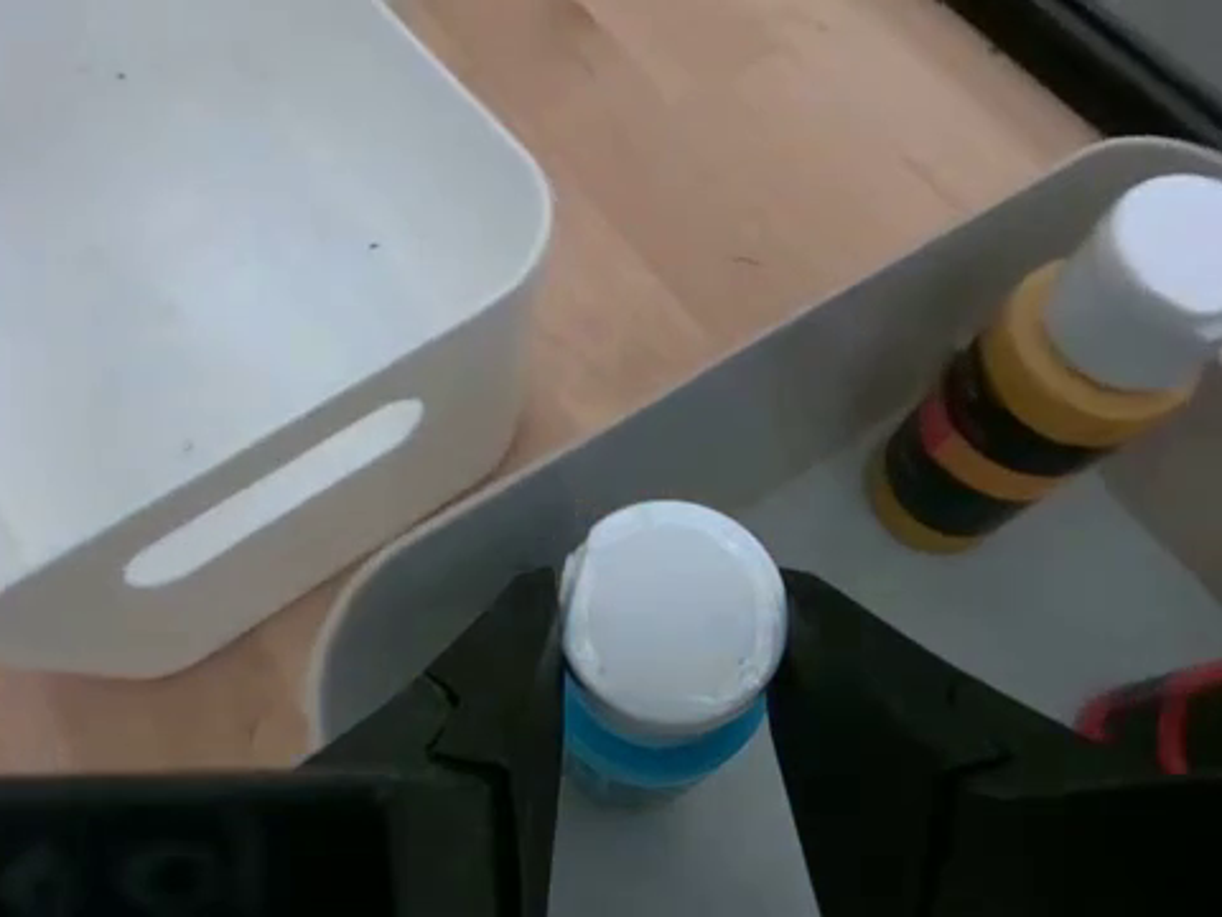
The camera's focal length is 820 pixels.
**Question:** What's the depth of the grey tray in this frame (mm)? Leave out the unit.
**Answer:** 199

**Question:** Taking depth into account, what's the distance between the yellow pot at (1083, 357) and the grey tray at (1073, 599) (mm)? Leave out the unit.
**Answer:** 93

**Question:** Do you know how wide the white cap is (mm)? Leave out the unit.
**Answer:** 24

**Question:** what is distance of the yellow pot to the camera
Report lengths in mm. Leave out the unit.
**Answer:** 132

